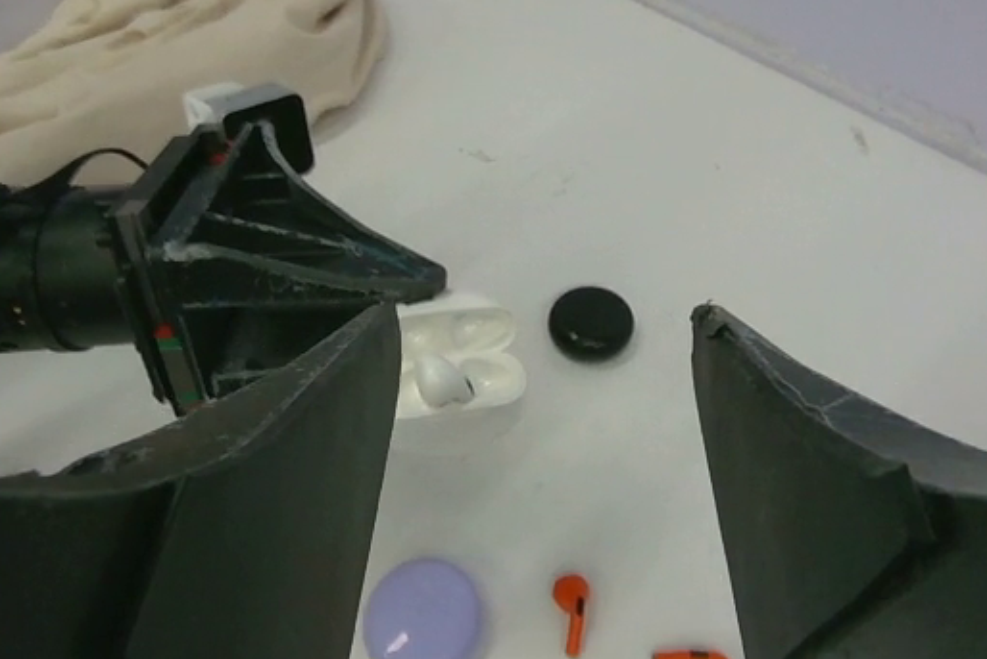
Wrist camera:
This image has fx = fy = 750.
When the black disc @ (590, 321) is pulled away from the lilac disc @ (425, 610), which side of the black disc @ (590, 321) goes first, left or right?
right

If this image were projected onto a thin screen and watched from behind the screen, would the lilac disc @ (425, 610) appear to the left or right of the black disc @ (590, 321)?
right

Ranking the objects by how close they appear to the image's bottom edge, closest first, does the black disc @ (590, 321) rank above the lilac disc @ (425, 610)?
no

